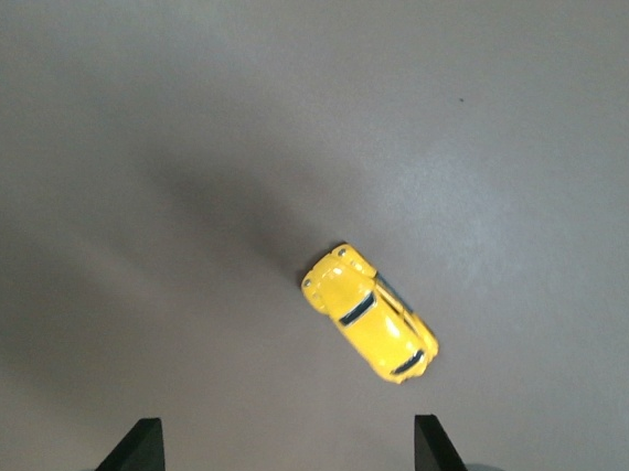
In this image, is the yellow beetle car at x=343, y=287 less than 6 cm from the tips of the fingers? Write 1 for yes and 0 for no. 0
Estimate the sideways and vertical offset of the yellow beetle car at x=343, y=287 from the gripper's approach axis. right 2.8 cm; up 3.3 cm
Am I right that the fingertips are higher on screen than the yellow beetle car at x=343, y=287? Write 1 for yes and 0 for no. 0
